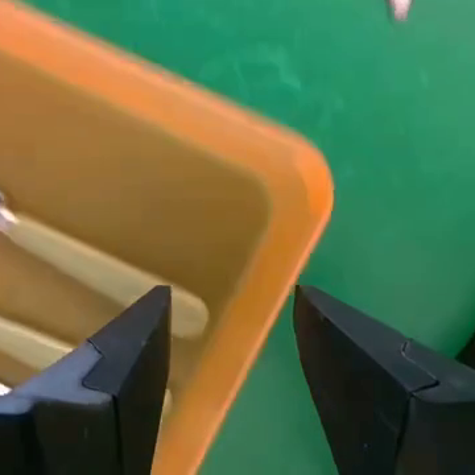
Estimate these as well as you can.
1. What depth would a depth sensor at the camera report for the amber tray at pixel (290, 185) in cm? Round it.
19
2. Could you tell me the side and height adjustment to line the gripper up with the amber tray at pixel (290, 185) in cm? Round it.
3 to the right, 1 up
